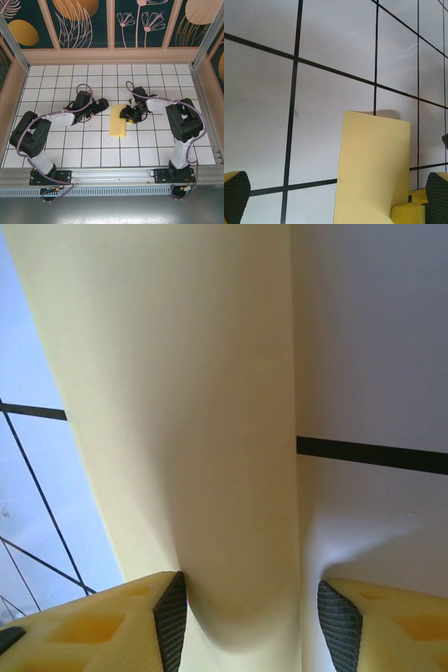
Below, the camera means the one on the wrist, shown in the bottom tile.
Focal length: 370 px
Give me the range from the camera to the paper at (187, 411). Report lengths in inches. 3.0 inches
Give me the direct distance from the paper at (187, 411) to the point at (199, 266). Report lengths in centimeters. 2.8 centimeters
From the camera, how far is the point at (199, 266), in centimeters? 5.9 centimeters
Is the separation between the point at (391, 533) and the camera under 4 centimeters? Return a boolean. false
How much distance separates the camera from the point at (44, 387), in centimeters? 11.4 centimeters
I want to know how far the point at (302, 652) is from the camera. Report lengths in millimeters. 95 millimeters
